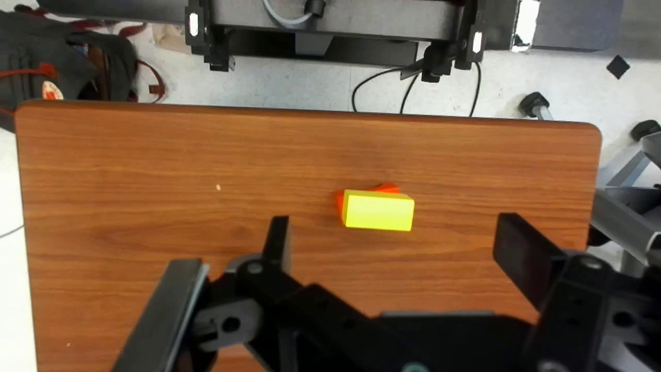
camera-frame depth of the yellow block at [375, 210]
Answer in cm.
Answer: 35.7 cm
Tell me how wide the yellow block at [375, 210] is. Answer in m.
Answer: 0.035 m
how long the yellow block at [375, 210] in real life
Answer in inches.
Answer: 2.6 in
